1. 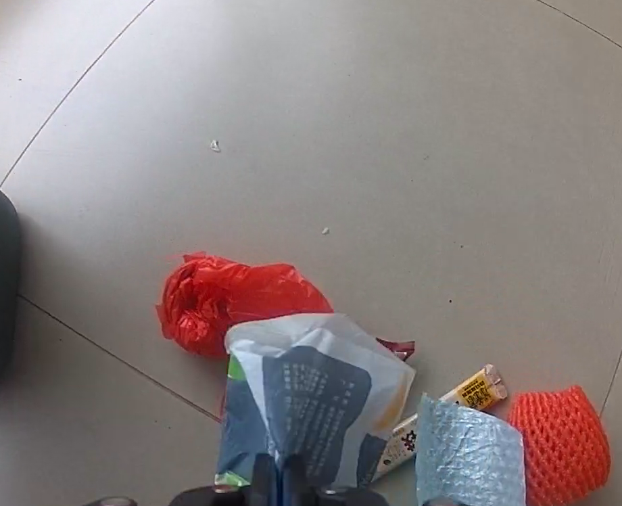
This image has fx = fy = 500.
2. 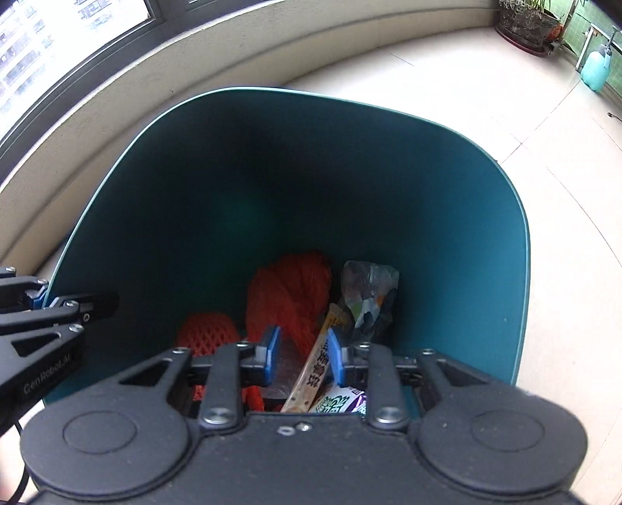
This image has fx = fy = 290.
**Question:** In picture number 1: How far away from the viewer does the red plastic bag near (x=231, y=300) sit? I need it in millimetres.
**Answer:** 363

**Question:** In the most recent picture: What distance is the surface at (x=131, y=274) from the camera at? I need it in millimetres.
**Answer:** 251

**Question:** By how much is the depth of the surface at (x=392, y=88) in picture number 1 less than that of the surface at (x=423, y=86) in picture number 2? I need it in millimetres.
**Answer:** 120

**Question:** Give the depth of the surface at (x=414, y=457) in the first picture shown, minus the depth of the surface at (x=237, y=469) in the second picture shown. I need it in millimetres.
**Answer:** 311

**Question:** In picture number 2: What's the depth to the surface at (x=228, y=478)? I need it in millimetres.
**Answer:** 43

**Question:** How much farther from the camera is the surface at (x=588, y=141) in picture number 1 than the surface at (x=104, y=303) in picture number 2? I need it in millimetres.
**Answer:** 259

